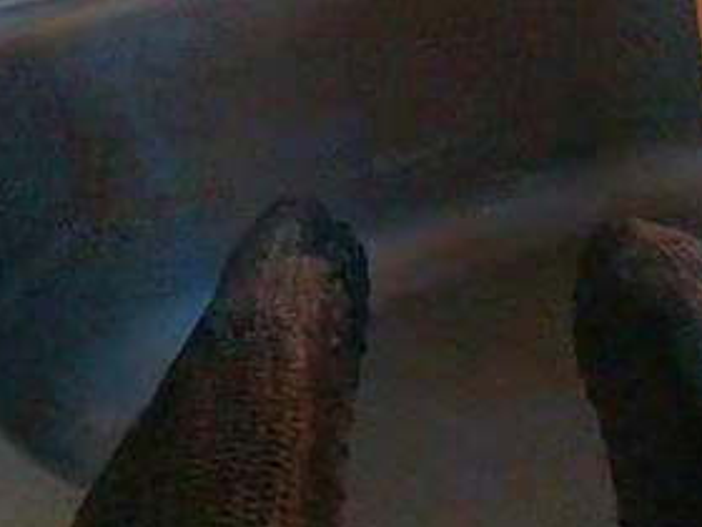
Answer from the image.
### Do you think point (555, 176) or point (602, 324) is closer to the camera?
point (602, 324)

### Tell me the distance between the camera and point (43, 340). A rough figure will do. Don't use digits.
forty-one centimetres

### Depth to point (76, 156), please. A rough figure will do. Don't use digits.
forty-two centimetres

### Next, the distance between point (131, 86) and point (76, 156). A rough figure will do. Don't use digits.
four centimetres

### Give the depth of point (131, 86) relative to the camera. A rough figure will do. Don't use digits.
forty-three centimetres

### Tell me the distance between the camera and point (184, 116). A rough figure will do. Don't use digits.
forty-five centimetres

